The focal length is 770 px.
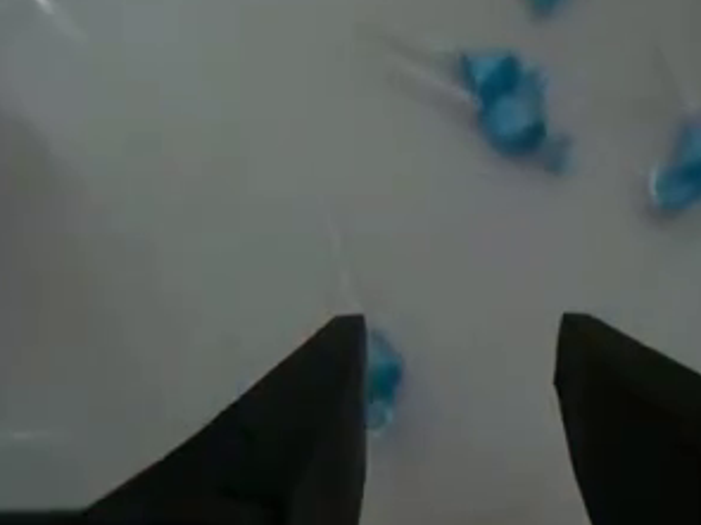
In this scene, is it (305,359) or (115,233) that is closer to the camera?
(305,359)

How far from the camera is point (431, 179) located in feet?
1.014

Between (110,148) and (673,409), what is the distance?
0.990 ft

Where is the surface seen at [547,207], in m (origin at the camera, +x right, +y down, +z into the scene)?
(0.078, -0.022, 0.298)

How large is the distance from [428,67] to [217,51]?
0.096 metres

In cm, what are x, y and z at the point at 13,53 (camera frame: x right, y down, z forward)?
(-15.6, -9.8, 36.1)

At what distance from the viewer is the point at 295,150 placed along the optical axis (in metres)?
0.322

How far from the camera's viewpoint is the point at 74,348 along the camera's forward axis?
1.008 ft

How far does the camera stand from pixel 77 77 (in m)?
0.351

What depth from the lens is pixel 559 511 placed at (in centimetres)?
26.2

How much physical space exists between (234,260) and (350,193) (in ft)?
0.175

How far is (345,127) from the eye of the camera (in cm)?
32.2

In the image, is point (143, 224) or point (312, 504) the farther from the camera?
point (143, 224)

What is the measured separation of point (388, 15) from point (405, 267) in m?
0.119

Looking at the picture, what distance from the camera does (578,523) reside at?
259 millimetres

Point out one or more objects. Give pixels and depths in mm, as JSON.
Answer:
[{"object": "candies", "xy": [516, 110], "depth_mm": 297}]

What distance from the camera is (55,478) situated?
29.2 centimetres

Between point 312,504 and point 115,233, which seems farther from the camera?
point 115,233
